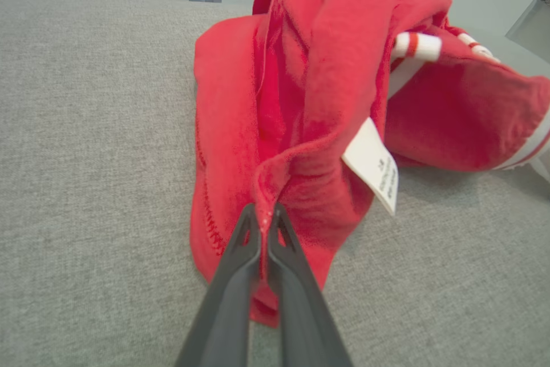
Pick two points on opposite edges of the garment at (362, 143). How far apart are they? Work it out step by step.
Actual size ≈ 16.3 cm
Edges: (196, 143), (546, 143)
Size in the image = 546 − 196 = 350 px
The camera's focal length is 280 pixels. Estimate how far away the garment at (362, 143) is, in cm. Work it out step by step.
Depth = focal length × actual size / size in the image = 280 × 16.3 / 350 = 13.0 cm
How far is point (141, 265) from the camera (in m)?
0.110
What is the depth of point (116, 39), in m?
0.199
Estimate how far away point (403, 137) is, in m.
0.143
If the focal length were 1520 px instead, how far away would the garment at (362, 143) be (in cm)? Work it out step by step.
Depth = focal length × actual size / size in the image = 1520 × 16.3 / 350 = 70.8 cm
